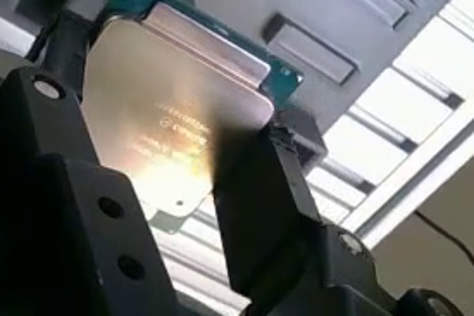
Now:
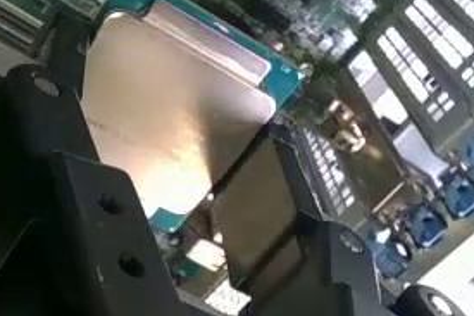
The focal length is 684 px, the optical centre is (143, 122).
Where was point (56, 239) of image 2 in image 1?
on the gripper
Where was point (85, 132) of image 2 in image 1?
on the gripper
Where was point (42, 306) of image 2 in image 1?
on the gripper
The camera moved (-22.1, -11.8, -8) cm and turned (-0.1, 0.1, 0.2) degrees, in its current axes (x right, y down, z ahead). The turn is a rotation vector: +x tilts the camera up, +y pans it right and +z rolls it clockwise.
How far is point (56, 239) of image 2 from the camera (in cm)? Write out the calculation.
Match in image 1: it moves with the camera, so can't triangulate
Depth by eye ≈ 8.2 cm
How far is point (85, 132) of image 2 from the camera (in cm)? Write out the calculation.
Match in image 1: it moves with the camera, so can't triangulate
Depth by eye ≈ 10.6 cm
